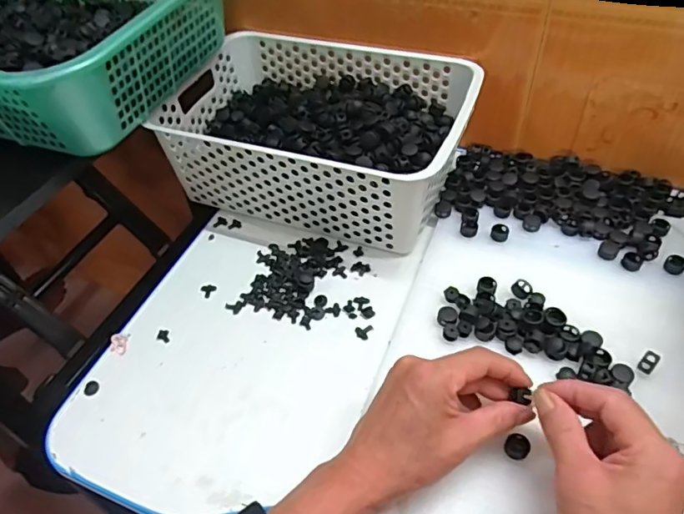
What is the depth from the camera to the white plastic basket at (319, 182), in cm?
57.8
